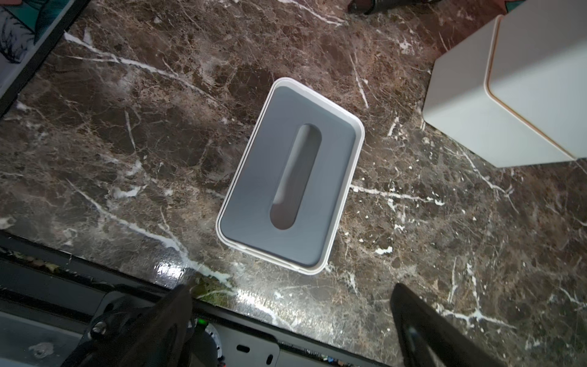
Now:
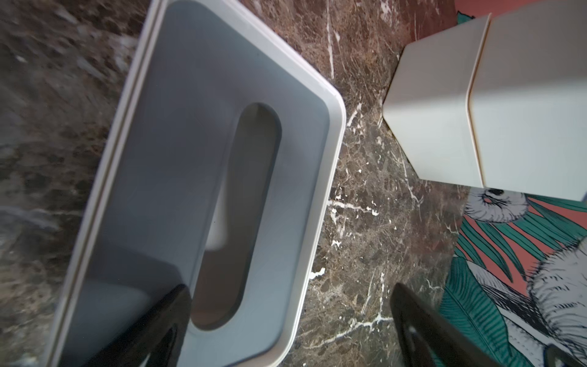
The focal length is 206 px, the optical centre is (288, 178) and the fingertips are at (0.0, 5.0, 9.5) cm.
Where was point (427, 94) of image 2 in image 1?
[454, 94]
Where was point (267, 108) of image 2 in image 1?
[314, 126]
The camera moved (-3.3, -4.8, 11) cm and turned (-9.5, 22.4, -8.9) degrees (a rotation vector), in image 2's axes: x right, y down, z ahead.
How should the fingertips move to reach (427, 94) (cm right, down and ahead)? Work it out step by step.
In image 1: (454, 94)
Lens distortion: small
With the camera's turn undone = (454, 94) rotated by (9.5, -22.4, 8.9) degrees = (366, 92)
Shift in x = 366 − 427 = -61 px
Pixels from centre = 366 − 288 = 78 px
Depth = (focal length × move right − pixels from centre × move ahead) ÷ shift = (206 × (-3.3) − 78 × 11) ÷ (-61) = (-679.8 − 858) ÷ (-61) = -1537.8 ÷ (-61) = 25.2 cm
Right of the camera ≈ 17.1 cm
Down from the camera ≈ -9.5 cm
From the fingertips = (right, down, depth) − fingertips = (17.1, -9.5, 25.2) − (0.0, 5.0, 9.5) = (17.1, -14.5, 15.7) cm
Would closing now pinch that exact spot? no
